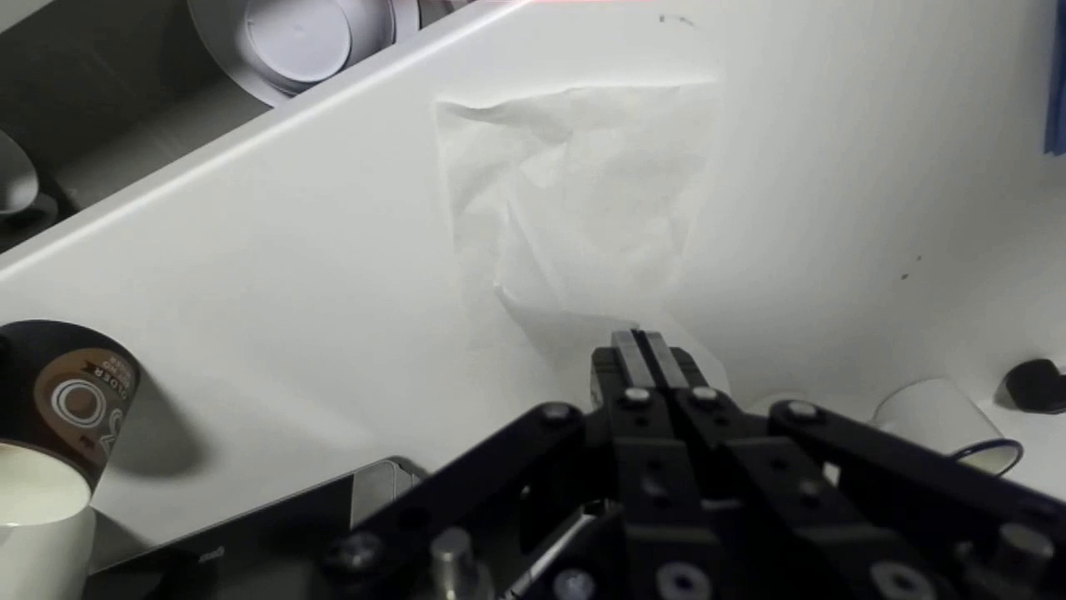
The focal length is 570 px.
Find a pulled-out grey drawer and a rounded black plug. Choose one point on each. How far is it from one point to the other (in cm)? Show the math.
Pulled-out grey drawer: at (101, 82), depth: about 44.6 cm
Rounded black plug: at (1037, 385), depth: about 55.1 cm
Gap across the image: about 86.3 cm
Depth gap = 55.1 - 44.6 = 10.5 cm
Straight-line distance = sqrt(gap across the image^2 + depth gap^2) = sqrt(86.3^2 + 10.5^2) = 86.9 cm
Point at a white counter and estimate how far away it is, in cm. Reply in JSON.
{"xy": [250, 300], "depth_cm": 36.4}
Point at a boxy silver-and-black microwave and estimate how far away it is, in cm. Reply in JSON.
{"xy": [250, 532], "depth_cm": 50.8}
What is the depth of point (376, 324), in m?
0.395
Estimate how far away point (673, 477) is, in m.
0.093
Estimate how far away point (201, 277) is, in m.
0.347
